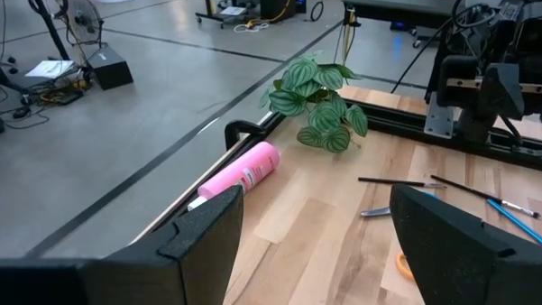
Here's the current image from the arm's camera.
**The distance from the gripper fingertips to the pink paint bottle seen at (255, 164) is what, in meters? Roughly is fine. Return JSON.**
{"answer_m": 0.35}

